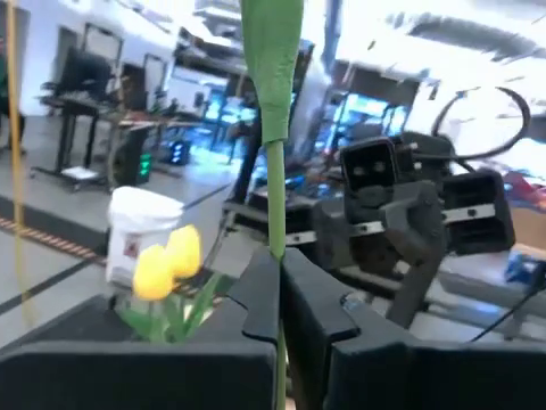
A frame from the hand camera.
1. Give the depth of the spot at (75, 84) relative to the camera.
383.7 centimeters
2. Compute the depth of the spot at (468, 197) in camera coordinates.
29.4 centimeters
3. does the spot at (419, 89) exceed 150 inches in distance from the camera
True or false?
true
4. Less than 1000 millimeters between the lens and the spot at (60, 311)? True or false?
false
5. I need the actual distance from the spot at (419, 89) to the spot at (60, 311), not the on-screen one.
471.6 centimeters
